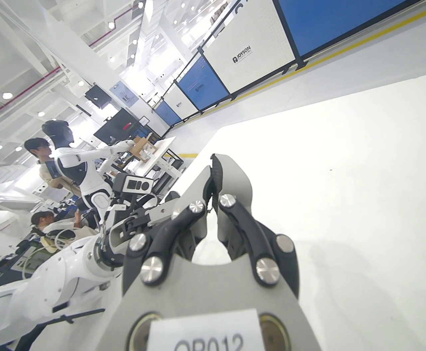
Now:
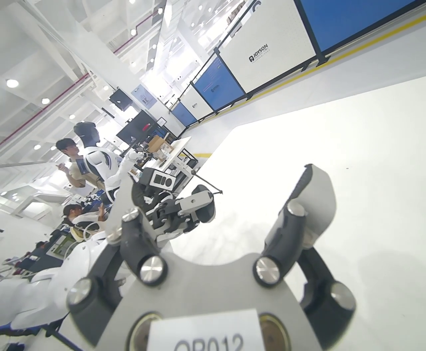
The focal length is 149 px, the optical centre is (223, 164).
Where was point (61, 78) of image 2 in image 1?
[26, 70]
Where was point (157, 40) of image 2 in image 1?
[138, 36]
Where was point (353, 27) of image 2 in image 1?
[330, 35]
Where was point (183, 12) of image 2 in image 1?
[165, 8]
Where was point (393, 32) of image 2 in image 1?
[364, 41]
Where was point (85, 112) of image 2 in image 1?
[56, 109]
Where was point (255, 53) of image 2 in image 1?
[238, 54]
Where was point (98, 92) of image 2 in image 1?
[72, 87]
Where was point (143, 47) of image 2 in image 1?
[123, 42]
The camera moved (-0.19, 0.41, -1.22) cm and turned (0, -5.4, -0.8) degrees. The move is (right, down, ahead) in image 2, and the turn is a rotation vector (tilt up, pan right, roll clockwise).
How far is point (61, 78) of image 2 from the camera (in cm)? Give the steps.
In image 1: (26, 70)
Lens distortion: too large to triangulate
Estimated depth ≈ 352.0 cm
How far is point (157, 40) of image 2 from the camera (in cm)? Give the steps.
In image 1: (138, 36)
Lens distortion: small
Corrected for the turn = (138, 36) rotated by (0, 5.4, 0.8) degrees = (157, 41)
Disparity in y = 41 − 40 = 1 px, too small to triangulate
Estimated depth ≈ 445.3 cm
